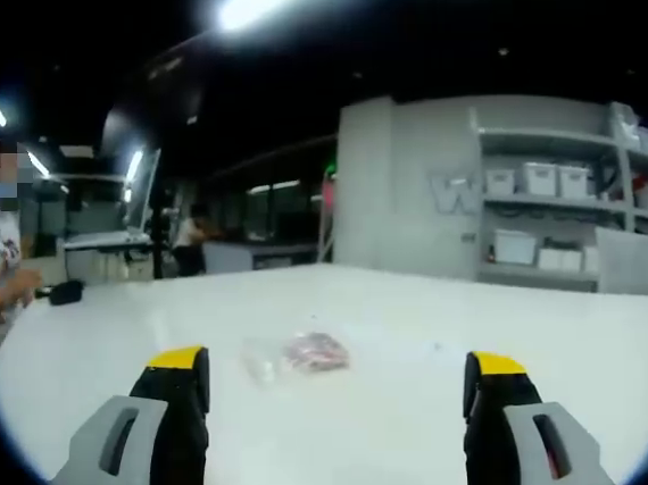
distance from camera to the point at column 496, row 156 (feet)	6.2
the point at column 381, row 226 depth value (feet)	8.4
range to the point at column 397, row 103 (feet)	8.5
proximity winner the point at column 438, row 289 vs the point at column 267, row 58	point at column 438, row 289
